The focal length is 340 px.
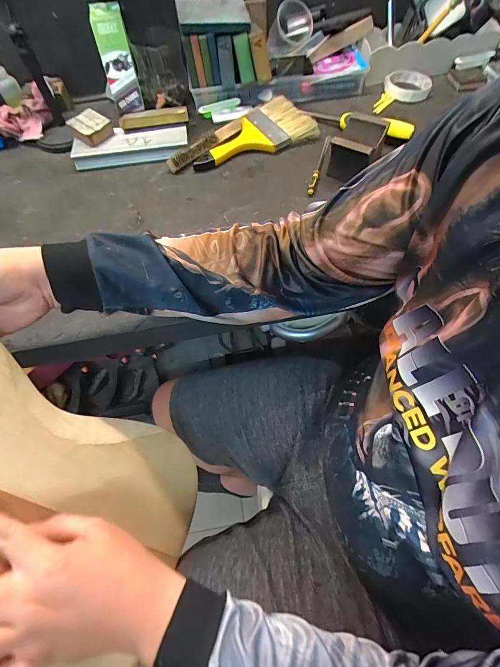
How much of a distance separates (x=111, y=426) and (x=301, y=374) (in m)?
0.295

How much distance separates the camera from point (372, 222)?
0.300 m

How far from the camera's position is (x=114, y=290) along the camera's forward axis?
1.144 ft

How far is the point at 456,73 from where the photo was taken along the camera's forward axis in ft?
2.291

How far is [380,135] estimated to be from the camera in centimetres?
53.8

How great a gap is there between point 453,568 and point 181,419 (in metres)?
0.424

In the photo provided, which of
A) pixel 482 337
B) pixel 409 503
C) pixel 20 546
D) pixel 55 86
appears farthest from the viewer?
pixel 55 86

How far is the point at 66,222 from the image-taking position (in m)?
0.539

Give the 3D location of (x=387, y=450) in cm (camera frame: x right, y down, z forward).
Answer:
(13.9, 11.8, 34.7)

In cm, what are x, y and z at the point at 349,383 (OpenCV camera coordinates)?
(13.0, 6.5, 44.9)

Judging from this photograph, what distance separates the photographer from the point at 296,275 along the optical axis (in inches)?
14.40

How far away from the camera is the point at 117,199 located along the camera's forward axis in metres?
0.556

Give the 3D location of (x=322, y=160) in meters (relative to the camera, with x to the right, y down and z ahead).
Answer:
(0.125, -0.299, 0.595)

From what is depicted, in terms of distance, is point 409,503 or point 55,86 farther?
point 55,86

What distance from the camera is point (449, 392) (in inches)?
11.00

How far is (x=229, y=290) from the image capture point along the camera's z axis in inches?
14.88

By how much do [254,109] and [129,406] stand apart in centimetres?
66.9

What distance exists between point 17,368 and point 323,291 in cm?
31.4

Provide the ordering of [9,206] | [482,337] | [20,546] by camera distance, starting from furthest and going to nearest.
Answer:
[9,206] > [20,546] > [482,337]

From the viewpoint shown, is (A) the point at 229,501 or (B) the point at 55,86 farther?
(A) the point at 229,501

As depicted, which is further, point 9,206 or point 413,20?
point 413,20

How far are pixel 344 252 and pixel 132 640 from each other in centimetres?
37.6

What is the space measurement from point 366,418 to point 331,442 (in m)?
0.071
